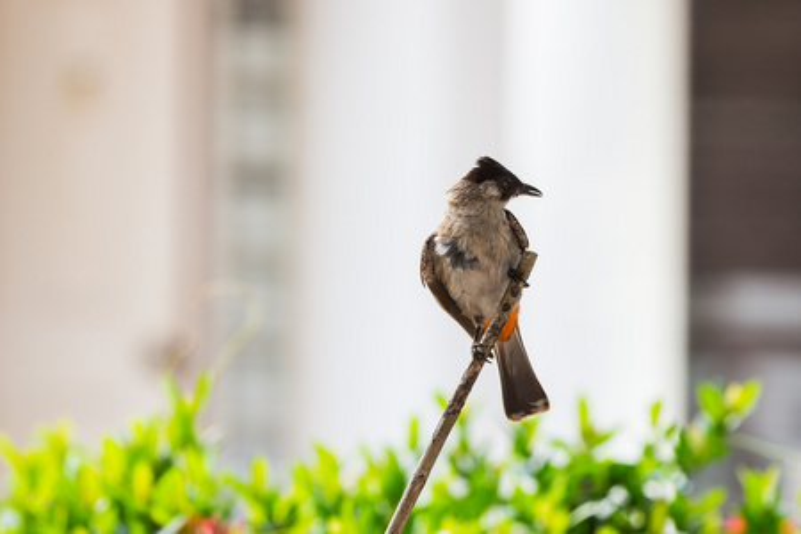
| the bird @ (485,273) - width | 5.9 cm |
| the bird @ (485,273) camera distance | 94.9 cm |
